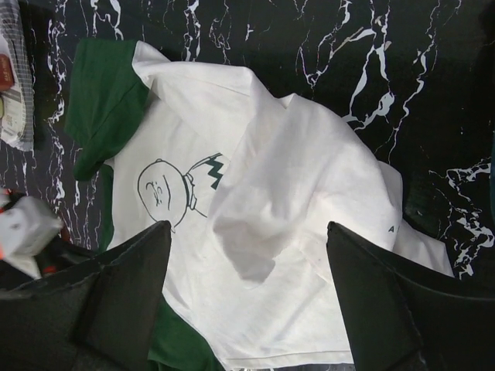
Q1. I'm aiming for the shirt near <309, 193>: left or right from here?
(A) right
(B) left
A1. (A) right

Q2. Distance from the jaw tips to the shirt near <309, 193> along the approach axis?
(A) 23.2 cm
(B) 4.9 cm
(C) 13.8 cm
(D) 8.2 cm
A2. (D) 8.2 cm

